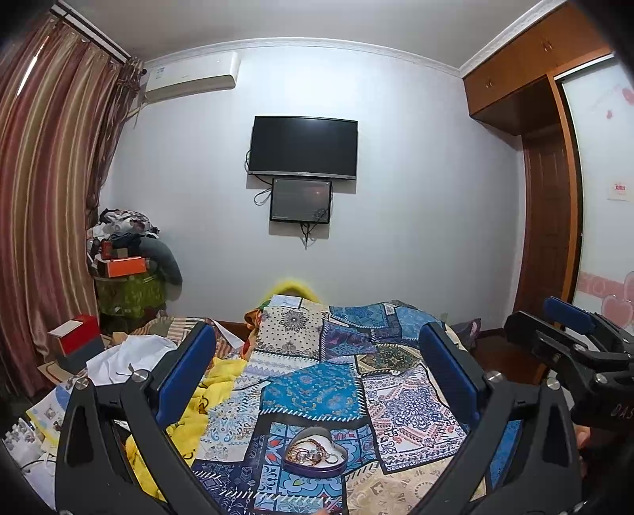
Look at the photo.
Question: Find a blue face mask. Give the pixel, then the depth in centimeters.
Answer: No blue face mask visible.

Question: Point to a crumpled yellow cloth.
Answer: (214, 388)

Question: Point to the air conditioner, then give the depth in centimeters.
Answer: (192, 77), 135.6 cm

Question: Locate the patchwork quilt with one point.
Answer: (400, 400)

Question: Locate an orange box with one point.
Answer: (125, 267)

